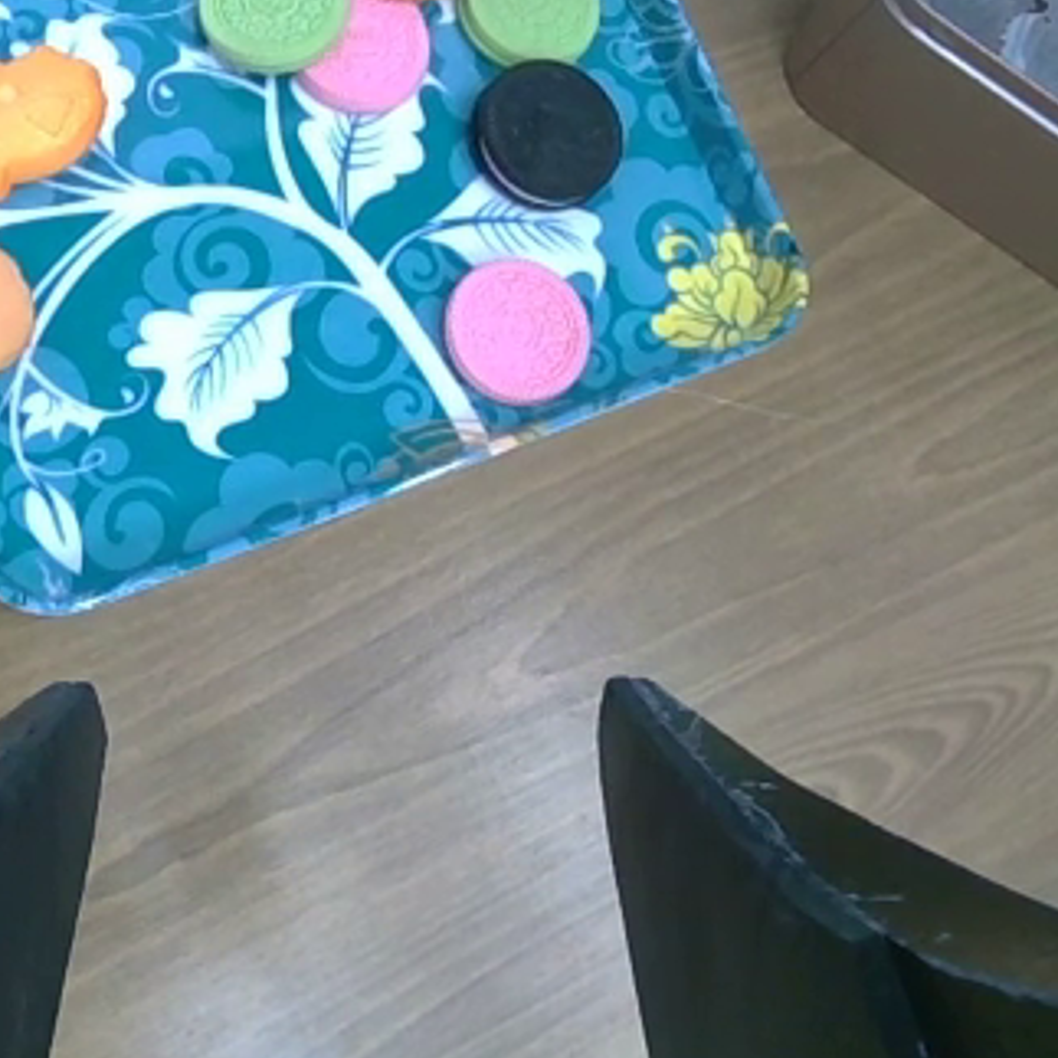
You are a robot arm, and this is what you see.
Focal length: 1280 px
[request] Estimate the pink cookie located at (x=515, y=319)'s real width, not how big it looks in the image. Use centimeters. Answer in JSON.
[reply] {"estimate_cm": 4.4}
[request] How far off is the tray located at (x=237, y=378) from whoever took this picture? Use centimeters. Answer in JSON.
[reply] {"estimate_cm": 35.8}
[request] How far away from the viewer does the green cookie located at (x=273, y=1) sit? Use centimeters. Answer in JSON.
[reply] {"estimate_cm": 37.1}
